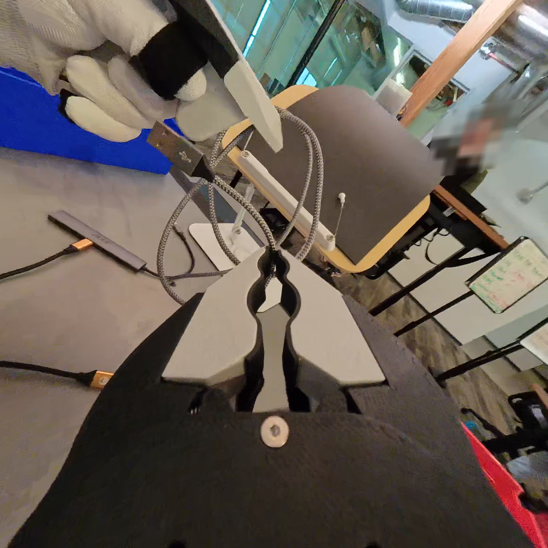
am i right that the grey table at column 59, row 311 is further from camera than the flat metal plug at column 177, row 151
Return a boolean.

true

am i right that the hub at column 98, row 240 is further from camera than the point at column 492, row 430
Return a boolean.

false

am i right that the point at column 199, row 76 is further from camera than the point at column 455, row 58
Return a boolean.

false

am i right that the point at column 366, row 80 is further from camera than the point at column 402, row 493
Return a boolean.

true

am i right that the point at column 328, row 41 is further from camera than the point at column 124, row 12
Return a boolean.

true

Compute the norm of the vector from the grey table at column 59, row 311 to the hub at column 98, row 240. (Unit: mm) Answer in a sentence.

Going straight from the grey table at column 59, row 311 to the hub at column 98, row 240 covers 109mm.

What distance is there between the point at column 402, row 493 and the flat metal plug at column 177, row 151 in mm? Answer in a sentence.

The vector from the point at column 402, row 493 to the flat metal plug at column 177, row 151 has a length of 123mm.

